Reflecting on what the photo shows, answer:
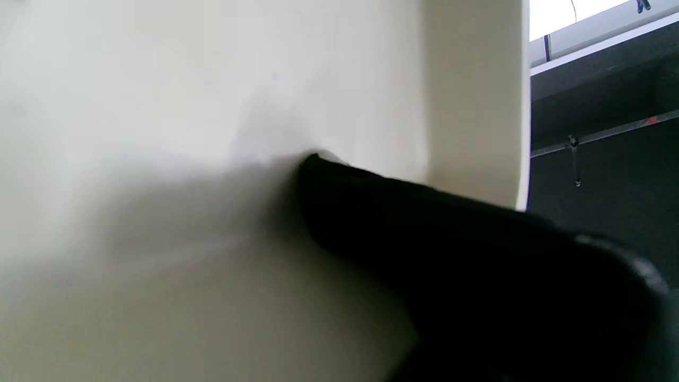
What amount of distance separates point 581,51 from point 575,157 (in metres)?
1.047

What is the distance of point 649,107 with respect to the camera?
2421 millimetres

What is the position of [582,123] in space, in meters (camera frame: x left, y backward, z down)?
(-2.270, -2.602, -0.635)

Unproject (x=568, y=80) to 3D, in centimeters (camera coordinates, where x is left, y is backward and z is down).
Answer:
(-225.9, -273.4, -107.8)

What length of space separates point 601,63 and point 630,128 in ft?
2.163

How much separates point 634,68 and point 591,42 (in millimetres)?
420

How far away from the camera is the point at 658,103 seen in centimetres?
239.8

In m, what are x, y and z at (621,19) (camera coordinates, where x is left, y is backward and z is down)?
(-2.476, -2.416, -1.487)

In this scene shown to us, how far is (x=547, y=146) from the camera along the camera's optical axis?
2.680 meters

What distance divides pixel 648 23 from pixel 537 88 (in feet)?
2.854

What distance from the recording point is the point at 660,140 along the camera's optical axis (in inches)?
90.38

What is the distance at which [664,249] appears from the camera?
2072 mm

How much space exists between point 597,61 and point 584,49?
161 millimetres

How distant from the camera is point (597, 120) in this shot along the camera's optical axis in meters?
2.554

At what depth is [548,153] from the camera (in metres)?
2.582

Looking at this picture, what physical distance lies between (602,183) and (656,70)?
3.721ft

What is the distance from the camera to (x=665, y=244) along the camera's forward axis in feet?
6.816

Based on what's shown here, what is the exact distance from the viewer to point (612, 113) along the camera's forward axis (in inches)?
99.08
